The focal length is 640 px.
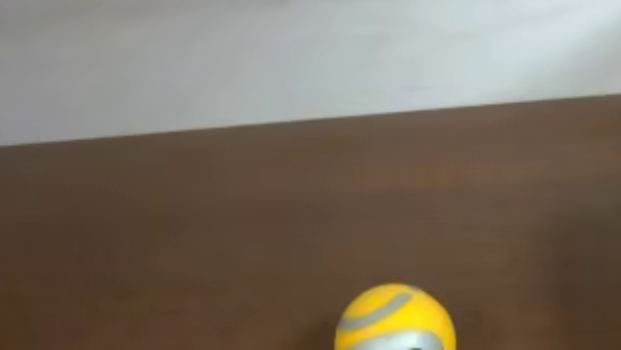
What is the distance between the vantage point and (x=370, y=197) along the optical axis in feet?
1.613

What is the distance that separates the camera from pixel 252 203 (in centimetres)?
52.0

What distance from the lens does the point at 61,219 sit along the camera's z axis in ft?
1.850

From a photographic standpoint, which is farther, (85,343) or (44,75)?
(44,75)

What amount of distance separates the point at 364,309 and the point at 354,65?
1.127 feet

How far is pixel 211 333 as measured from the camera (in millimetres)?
392

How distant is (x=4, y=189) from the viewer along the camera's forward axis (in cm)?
63.9

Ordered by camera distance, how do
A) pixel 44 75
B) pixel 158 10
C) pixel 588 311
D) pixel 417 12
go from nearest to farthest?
pixel 588 311 → pixel 417 12 → pixel 158 10 → pixel 44 75

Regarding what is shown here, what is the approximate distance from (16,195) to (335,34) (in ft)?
1.058

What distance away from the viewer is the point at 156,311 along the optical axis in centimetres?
42.4

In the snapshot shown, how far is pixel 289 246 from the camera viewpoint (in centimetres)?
45.5

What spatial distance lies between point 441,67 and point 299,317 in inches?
11.83

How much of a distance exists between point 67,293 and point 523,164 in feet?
1.127

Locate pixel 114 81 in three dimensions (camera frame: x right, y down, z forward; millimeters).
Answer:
(-183, -88, 659)

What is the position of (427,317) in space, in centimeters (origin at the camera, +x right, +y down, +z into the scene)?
(5.5, 6.7, 29.5)

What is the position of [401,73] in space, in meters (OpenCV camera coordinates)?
(0.086, -0.094, 0.597)

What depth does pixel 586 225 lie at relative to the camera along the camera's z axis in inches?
15.80

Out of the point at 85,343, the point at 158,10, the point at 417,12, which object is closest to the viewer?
the point at 85,343

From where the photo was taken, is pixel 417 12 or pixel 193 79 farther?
pixel 193 79

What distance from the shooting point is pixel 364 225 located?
1.510ft

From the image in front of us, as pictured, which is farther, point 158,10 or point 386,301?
point 158,10

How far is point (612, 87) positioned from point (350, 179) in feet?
0.862

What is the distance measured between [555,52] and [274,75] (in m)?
0.261
